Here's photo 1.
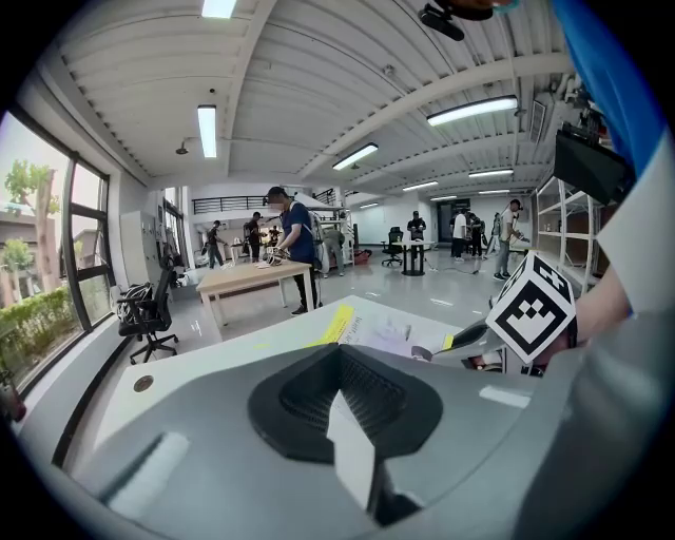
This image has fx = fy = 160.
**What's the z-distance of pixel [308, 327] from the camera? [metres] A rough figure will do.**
0.4 m

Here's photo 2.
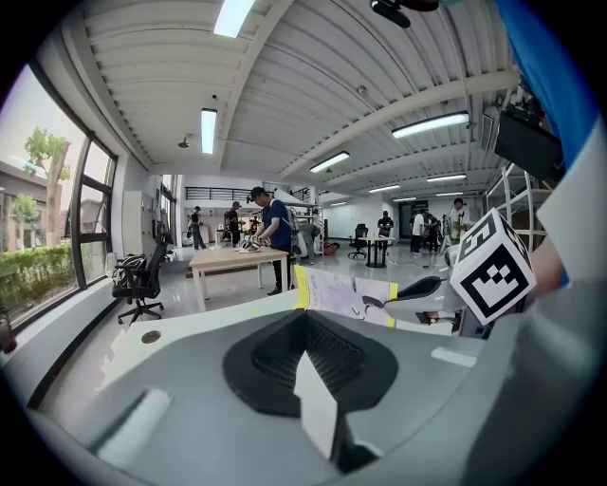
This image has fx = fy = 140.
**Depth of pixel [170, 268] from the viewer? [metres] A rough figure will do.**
2.9 m

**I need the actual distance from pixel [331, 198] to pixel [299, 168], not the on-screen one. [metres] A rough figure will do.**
2.3 m

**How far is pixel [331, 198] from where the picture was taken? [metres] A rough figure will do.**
5.7 m

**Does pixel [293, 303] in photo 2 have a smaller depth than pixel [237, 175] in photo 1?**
yes

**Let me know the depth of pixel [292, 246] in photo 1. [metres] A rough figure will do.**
1.8 m

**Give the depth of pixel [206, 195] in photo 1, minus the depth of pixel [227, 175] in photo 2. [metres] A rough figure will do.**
1.2 m

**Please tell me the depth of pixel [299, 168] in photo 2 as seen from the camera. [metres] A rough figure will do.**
3.8 m

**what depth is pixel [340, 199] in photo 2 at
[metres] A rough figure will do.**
5.7 m

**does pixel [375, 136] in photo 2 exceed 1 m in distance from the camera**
yes

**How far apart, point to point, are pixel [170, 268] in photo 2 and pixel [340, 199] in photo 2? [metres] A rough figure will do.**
6.2 m

